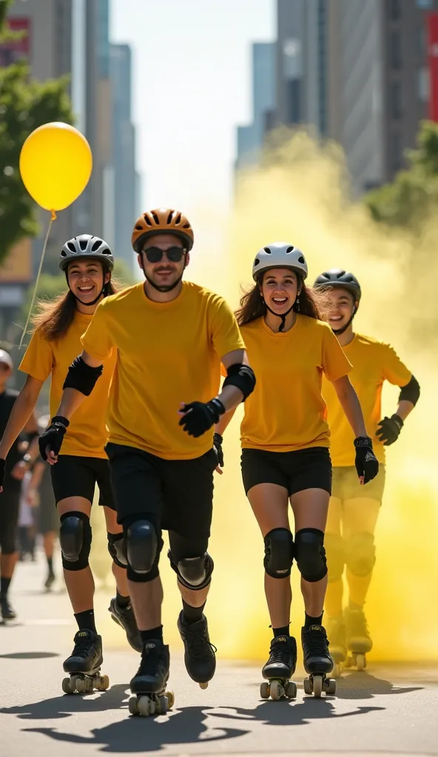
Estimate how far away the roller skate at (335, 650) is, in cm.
1556.2
